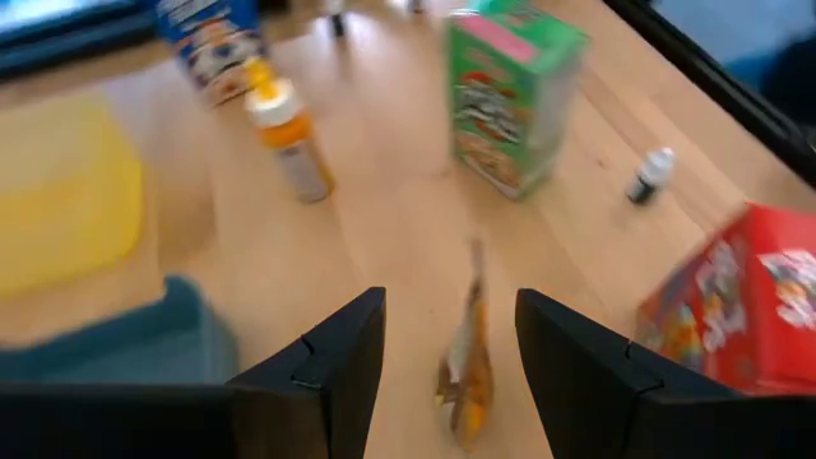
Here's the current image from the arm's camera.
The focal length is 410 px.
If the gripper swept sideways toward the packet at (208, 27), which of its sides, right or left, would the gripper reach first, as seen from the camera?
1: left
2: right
2
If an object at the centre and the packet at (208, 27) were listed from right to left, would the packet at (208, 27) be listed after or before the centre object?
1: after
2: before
1
